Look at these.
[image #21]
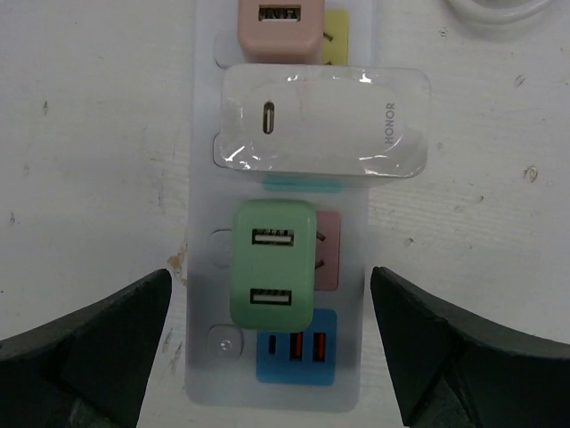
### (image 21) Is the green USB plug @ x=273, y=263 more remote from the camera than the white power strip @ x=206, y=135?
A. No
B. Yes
A

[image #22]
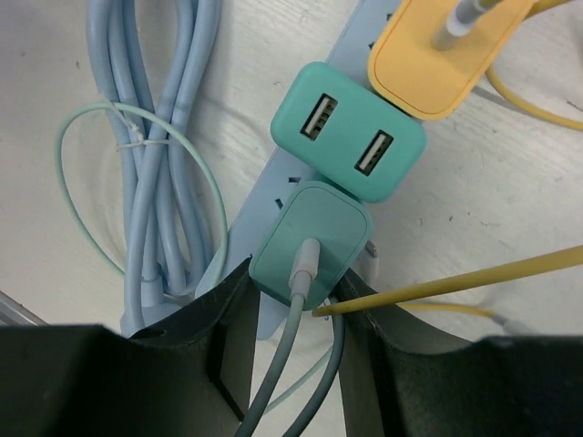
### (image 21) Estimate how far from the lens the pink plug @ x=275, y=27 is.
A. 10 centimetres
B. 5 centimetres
A

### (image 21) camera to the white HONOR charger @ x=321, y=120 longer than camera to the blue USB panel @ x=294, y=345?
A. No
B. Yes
A

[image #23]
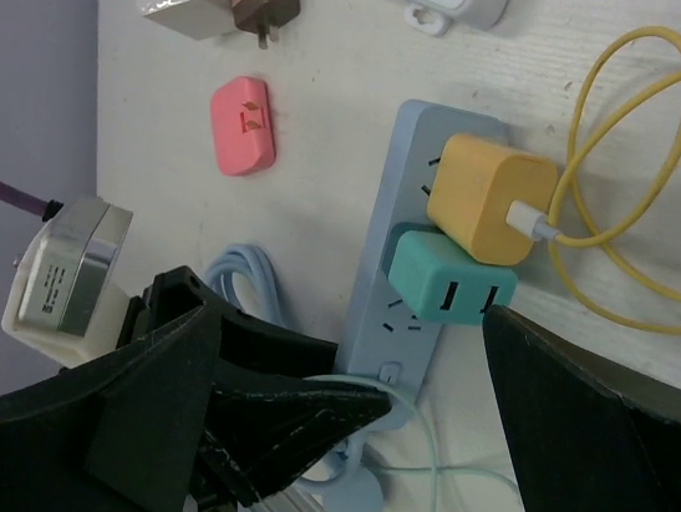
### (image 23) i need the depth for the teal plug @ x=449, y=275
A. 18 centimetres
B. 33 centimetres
A

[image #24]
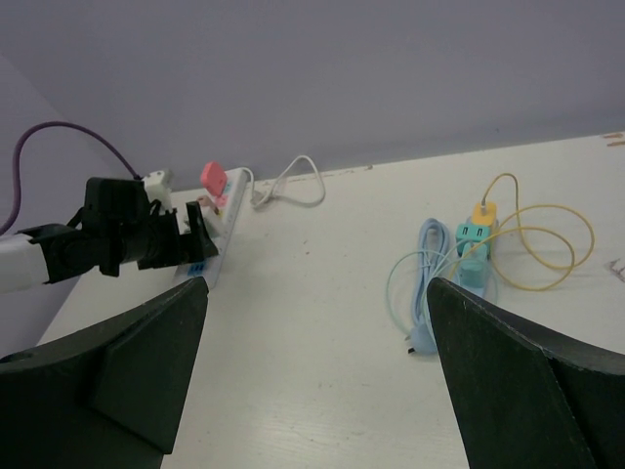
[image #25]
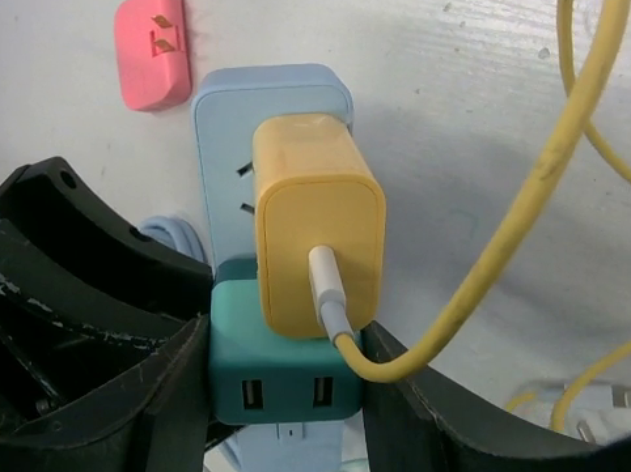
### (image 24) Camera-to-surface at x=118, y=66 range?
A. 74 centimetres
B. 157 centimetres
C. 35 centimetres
A

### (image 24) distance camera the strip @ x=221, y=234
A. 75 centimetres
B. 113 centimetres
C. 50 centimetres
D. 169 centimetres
A

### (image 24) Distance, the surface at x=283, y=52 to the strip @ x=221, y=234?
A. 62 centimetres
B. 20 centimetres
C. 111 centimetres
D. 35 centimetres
D

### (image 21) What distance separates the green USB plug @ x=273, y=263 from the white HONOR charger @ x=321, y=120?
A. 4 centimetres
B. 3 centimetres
A

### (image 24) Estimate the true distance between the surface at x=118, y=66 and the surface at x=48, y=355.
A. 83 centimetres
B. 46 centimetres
A

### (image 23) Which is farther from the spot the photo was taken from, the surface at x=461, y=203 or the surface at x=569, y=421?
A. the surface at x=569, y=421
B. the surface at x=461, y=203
B

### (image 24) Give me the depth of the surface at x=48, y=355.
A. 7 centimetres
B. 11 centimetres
A

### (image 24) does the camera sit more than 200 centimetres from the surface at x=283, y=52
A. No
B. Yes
A

